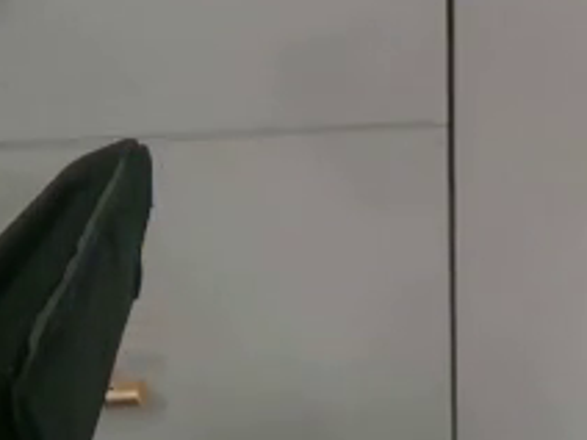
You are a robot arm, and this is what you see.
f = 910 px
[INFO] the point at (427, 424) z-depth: 48.0 centimetres
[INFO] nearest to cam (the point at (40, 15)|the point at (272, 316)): the point at (40, 15)
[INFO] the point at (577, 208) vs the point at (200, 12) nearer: the point at (200, 12)
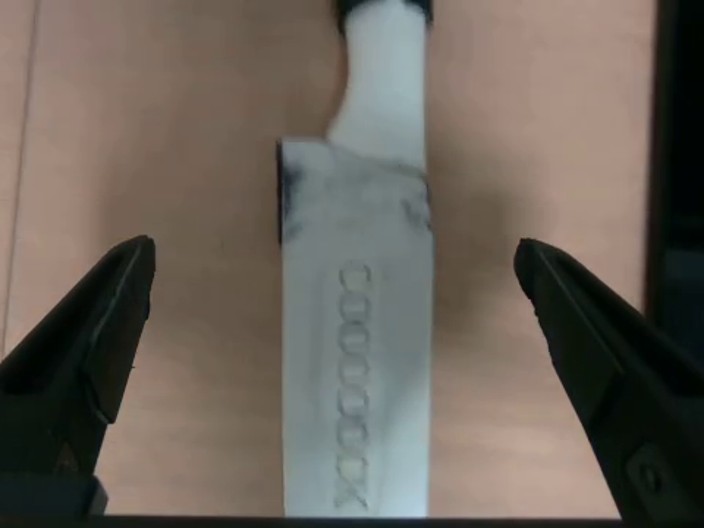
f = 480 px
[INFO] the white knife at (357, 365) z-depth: 13.1 centimetres
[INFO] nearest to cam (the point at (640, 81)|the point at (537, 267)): the point at (537, 267)
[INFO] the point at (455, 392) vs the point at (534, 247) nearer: the point at (534, 247)
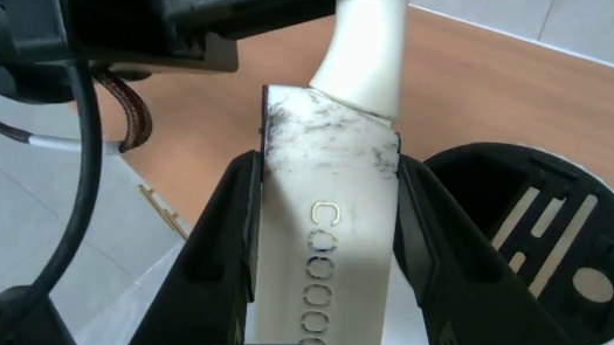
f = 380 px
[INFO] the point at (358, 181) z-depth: 12.2 centimetres
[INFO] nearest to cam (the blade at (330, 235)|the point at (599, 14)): the blade at (330, 235)
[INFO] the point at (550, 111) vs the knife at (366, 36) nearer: the knife at (366, 36)
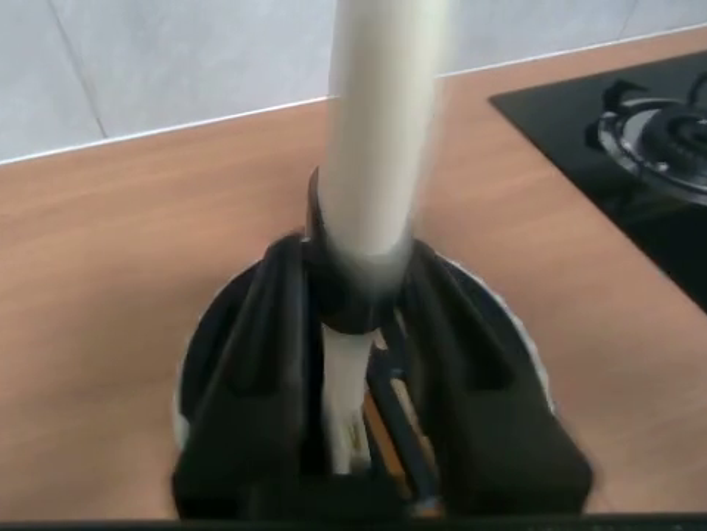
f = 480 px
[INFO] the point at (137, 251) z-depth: 45.5 centimetres
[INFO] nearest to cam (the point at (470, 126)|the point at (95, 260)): the point at (95, 260)
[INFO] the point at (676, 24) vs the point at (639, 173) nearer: the point at (639, 173)
